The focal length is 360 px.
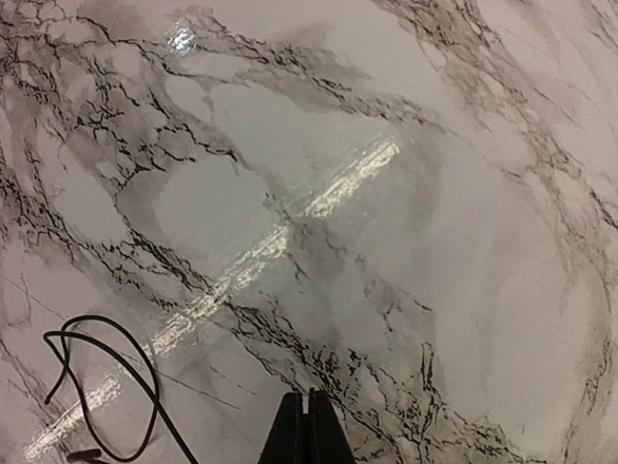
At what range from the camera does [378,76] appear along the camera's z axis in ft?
0.450

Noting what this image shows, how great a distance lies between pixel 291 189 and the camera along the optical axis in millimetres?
136

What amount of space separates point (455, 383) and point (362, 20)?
159 millimetres

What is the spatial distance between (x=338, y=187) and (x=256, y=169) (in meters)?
0.032

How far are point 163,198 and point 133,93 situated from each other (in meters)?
0.050

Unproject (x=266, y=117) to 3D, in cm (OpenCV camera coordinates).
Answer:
(-1.7, -4.5, 13.7)

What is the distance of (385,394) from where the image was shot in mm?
135

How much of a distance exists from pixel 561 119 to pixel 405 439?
160 mm

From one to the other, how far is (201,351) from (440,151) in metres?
0.124

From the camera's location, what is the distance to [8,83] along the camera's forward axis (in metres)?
0.138

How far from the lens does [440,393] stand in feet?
0.443

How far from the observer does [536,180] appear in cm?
13.6

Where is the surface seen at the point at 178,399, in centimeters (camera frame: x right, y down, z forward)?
(-5.4, 7.0, 13.5)

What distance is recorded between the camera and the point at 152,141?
13.7 cm

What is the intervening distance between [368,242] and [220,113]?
7.7cm

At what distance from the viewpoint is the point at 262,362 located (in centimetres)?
13.5

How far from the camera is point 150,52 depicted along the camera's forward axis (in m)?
0.138

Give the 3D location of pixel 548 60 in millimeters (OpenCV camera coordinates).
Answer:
(118, -83, 137)
